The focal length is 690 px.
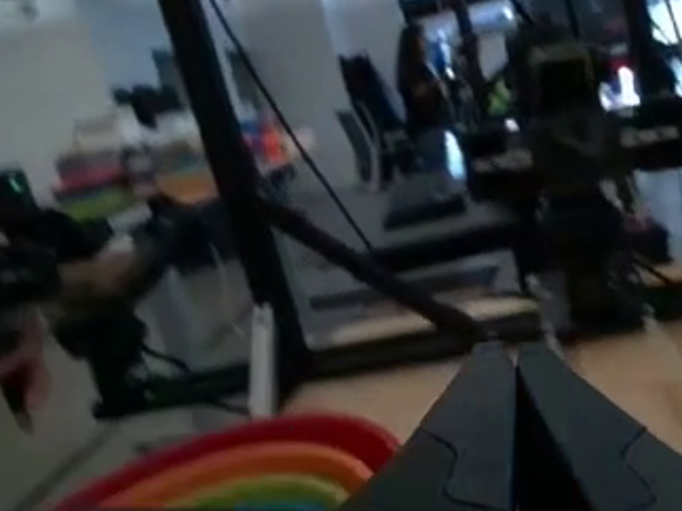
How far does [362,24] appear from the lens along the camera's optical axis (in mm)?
5080

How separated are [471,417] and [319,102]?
5201 millimetres

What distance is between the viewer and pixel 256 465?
0.475 m

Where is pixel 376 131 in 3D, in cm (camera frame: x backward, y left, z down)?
(-468.1, -25.8, -84.0)

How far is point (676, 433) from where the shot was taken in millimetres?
509

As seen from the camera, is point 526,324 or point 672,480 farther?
point 526,324

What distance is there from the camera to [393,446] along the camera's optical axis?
409 millimetres

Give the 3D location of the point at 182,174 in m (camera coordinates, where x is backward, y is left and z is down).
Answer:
(-2.349, 0.509, -0.267)

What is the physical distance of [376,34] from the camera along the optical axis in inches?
199.89

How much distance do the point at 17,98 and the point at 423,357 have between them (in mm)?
4171

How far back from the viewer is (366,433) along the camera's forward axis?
437 mm

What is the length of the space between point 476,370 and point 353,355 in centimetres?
75.3

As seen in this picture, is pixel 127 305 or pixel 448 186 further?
pixel 448 186

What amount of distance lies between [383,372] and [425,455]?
743 millimetres

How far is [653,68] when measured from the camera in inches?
38.98

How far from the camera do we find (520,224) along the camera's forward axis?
110.0 centimetres

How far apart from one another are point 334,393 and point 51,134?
4038mm

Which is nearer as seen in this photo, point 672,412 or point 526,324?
point 672,412

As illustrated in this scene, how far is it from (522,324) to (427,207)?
0.528 m

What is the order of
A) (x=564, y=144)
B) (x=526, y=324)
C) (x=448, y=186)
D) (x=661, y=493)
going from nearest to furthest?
(x=661, y=493) < (x=564, y=144) < (x=526, y=324) < (x=448, y=186)

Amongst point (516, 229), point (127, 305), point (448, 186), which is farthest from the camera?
point (448, 186)

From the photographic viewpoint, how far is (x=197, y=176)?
2.338 metres

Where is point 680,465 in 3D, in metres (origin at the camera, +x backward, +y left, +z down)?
(-0.063, -0.033, 0.021)
